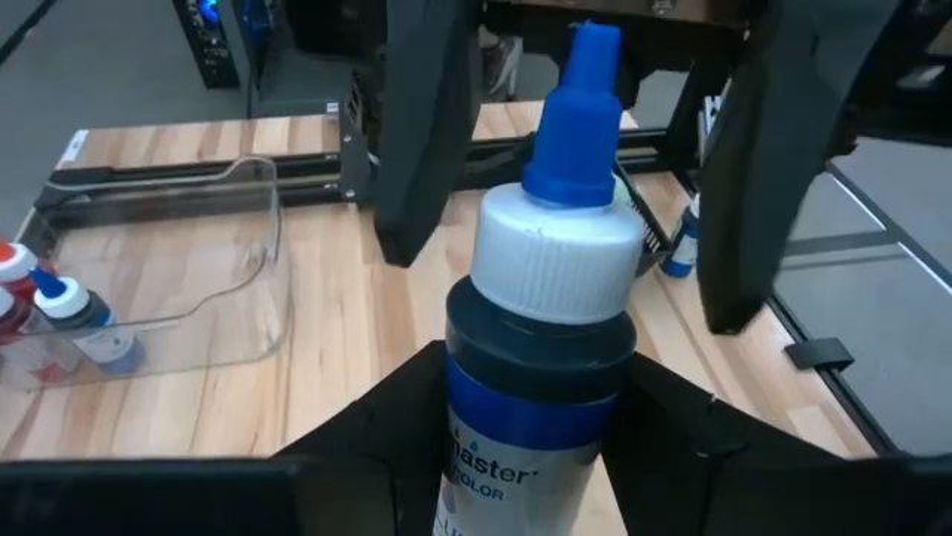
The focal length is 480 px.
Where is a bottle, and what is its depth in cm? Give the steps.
Location: (540, 328)
Edges: (470, 275), (630, 289)
Size in pixels = sqrt((630 - 470)^2 + (289 - 275)^2) = 161 px
Real size ≈ 2.6 cm
Distance from the camera = focal length * real size / size in pixels = 480 * 2.6 / 161 = 7.8 cm
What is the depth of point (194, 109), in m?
2.256
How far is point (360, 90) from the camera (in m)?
0.474
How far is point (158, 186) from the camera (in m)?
0.539
